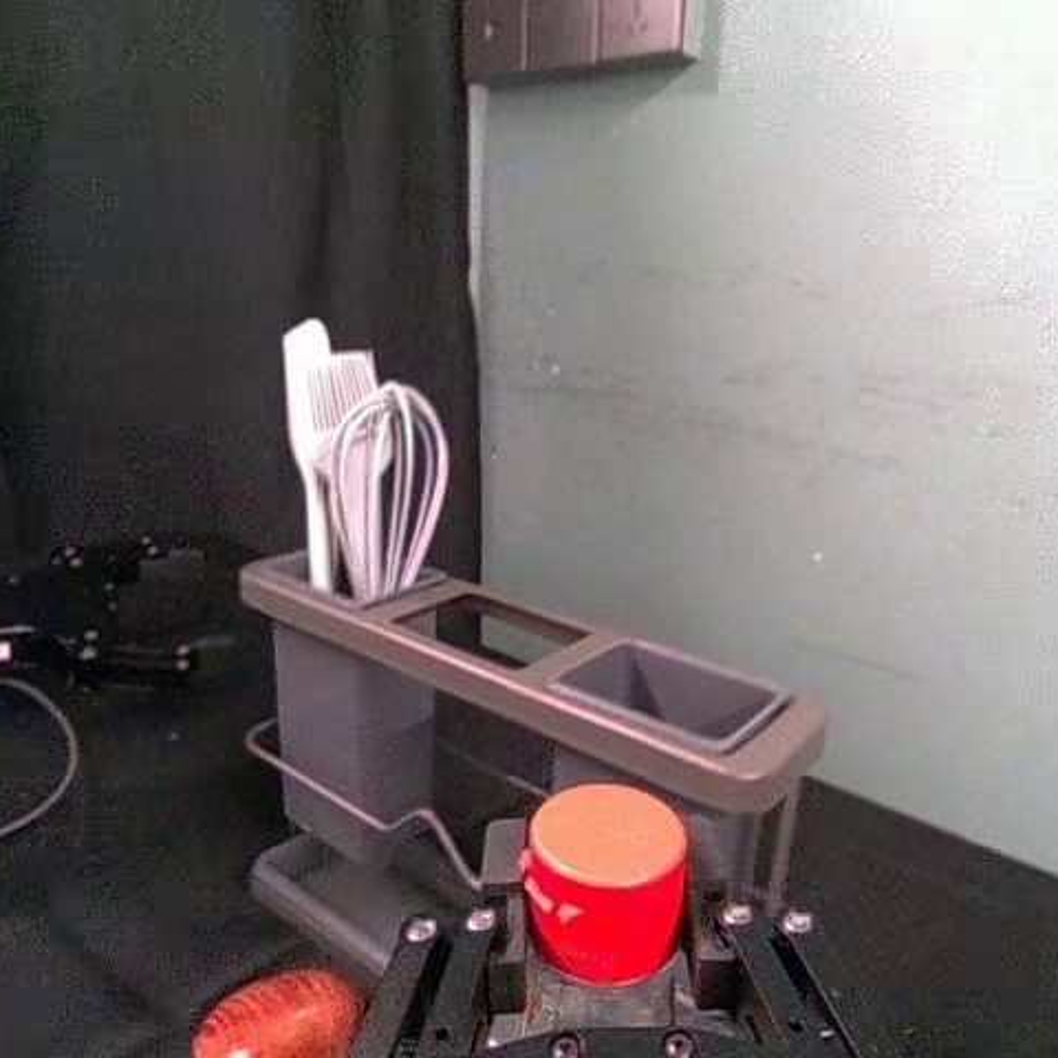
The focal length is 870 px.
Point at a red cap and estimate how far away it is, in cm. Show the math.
Position in the image: (598, 913)
Edge pixels: (605, 785), (605, 981)
Size in pixels = 981 - 785 = 196 px
Physical size ≈ 3.0 cm
Depth = focal length × physical size / size in pixels = 870 × 3.0 / 196 = 13.3 cm
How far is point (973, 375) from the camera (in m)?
0.701
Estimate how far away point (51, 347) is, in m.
0.793
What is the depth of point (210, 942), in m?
0.379
